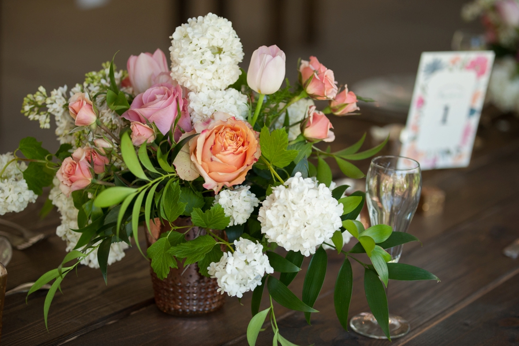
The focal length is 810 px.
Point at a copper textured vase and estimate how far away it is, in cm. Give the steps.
Location: (184, 280)
Edges: (158, 219), (196, 313)
Size in the image = sqrt((196 - 158)^2 + (313 - 219)^2) = 101 px
Actual size ≈ 10.3 cm
Depth = focal length * actual size / size in the image = 810 * 10.3 / 101 = 82.6 cm
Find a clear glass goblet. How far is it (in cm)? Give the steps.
Location: (394, 213)
Edges: (379, 338), (396, 156)
Size in the image = sqrt((396 - 379)^2 + (338 - 156)^2) = 183 px
Actual size ≈ 18.5 cm
Depth = focal length * actual size / size in the image = 810 * 18.5 / 183 = 81.9 cm
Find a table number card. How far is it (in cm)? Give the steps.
Location: (446, 108)
Edges: (428, 168), (463, 51)
Size in the image = sqrt((463 - 428)^2 + (168 - 51)^2) = 122 px
Actual size ≈ 17.7 cm
Depth = focal length * actual size / size in the image = 810 * 17.7 / 122 = 117.5 cm
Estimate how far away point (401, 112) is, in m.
1.481
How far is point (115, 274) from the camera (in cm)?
90.8
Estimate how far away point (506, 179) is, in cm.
123.8
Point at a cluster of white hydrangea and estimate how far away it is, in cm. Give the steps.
Location: (72, 224)
Edges: (49, 194), (109, 263)
Size in the image = sqrt((109 - 49)^2 + (263 - 194)^2) = 91 px
Actual size ≈ 9.0 cm
Depth = focal length * actual size / size in the image = 810 * 9.0 / 91 = 80.1 cm
